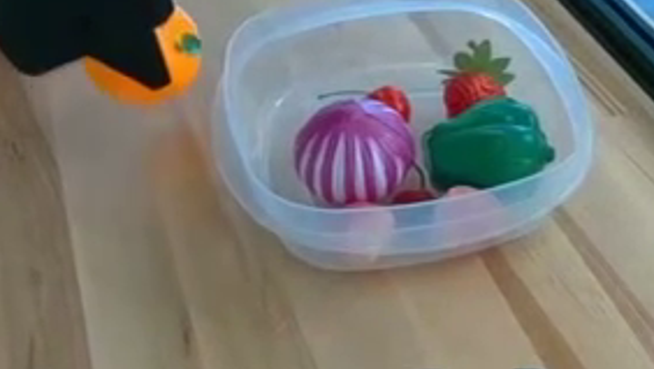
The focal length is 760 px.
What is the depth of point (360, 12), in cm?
40.6
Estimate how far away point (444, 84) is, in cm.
39.4
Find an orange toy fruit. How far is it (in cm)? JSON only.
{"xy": [184, 59], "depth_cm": 37.8}
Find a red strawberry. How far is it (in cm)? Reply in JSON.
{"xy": [471, 77], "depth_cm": 38.2}
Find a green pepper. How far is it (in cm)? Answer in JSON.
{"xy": [488, 142], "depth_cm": 34.6}
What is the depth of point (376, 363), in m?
0.321
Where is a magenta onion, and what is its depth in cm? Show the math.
Location: (351, 152)
Edges: (296, 166), (414, 139)
Apparent span = sqrt((414 - 296)**2 + (166 - 139)**2) = 121 px
Real span ~ 5.6 cm
Depth = focal length * real span / apparent span = 760 * 5.6 / 121 = 35.2 cm
